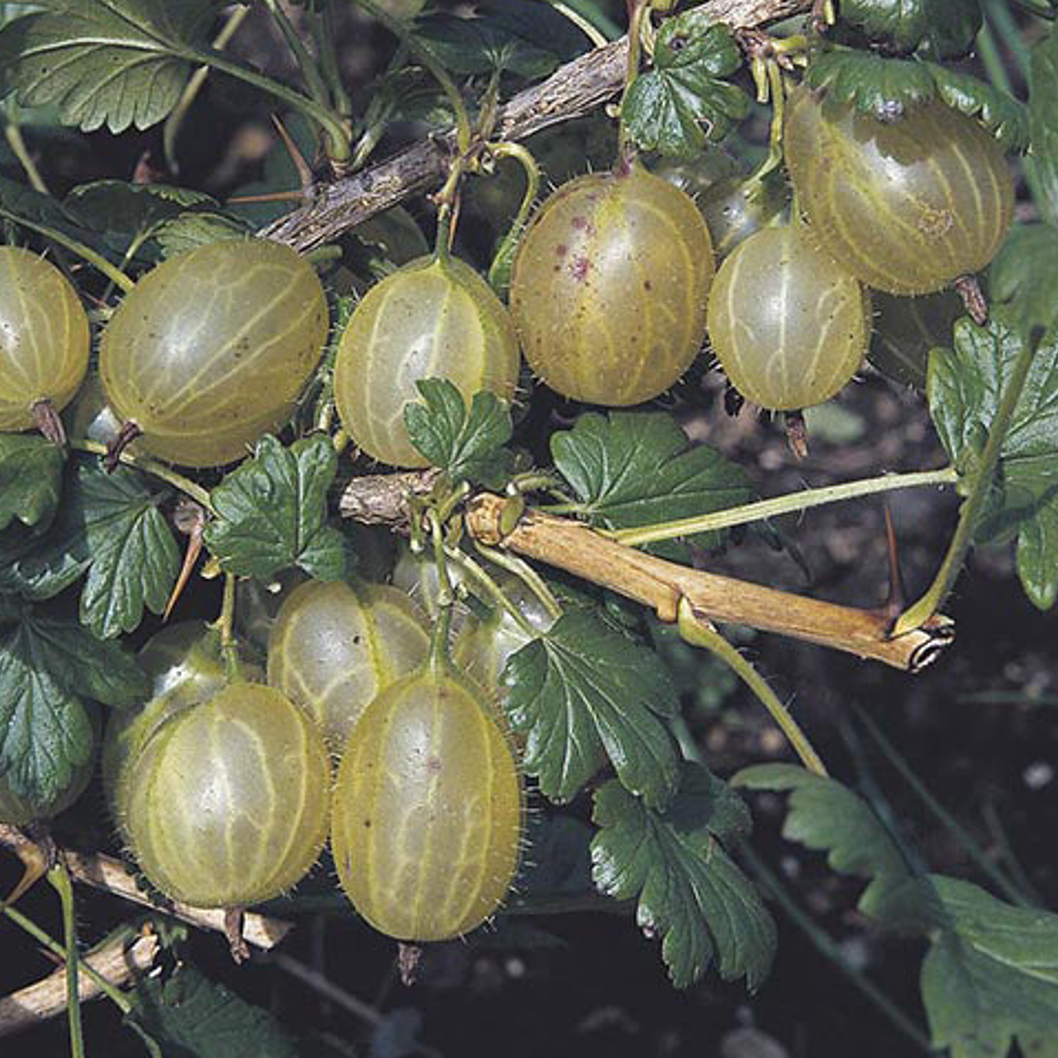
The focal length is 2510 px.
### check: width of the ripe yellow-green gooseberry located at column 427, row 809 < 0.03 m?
Yes.

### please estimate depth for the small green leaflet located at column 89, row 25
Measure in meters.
Approximately 0.239 m.

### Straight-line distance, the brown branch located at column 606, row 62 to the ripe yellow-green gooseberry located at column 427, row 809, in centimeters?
Approximately 7.0 cm.

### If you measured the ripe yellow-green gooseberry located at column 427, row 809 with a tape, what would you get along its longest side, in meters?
Approximately 0.024 m.

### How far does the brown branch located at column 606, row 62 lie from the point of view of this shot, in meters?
Approximately 0.230 m.

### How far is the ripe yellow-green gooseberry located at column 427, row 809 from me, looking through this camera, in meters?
Approximately 0.215 m.

